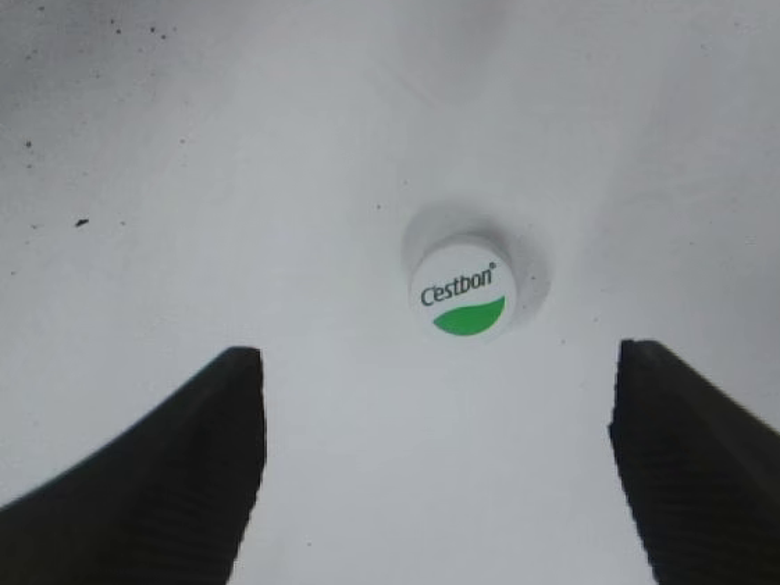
Is the cap located at 465,291 at a distance of less than 7.9 centimeters from the tips of the gripper fingers? Write 1 for yes and 0 for no.
Answer: 1
